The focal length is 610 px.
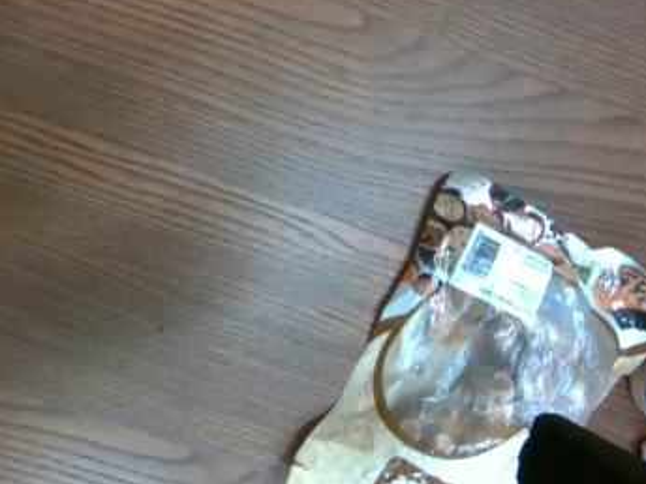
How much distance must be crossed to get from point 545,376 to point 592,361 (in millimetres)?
30

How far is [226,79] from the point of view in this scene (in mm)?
357

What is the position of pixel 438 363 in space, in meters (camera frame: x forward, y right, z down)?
(0.372, 0.065, 0.070)

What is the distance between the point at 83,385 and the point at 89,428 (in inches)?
1.07

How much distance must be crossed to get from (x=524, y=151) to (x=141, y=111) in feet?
0.773

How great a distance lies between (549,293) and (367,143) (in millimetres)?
134

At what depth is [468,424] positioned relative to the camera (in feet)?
1.192

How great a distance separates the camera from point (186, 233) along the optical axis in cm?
36.0

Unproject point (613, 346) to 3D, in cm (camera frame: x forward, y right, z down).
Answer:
(38.1, 16.4, 6.0)

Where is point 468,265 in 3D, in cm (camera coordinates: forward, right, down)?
(37.0, 8.2, 1.3)

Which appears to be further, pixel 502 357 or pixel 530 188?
pixel 530 188

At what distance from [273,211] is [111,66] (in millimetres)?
129

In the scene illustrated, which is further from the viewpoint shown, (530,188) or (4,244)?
(530,188)

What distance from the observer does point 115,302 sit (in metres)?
0.354

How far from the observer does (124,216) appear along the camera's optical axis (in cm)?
35.1

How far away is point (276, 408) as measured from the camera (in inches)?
14.93

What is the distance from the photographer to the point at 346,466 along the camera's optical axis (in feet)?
1.183

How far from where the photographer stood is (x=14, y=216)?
33.8cm

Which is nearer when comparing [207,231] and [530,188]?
[207,231]

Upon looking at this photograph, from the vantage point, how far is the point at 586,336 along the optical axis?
0.375 meters

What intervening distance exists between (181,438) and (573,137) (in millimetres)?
305
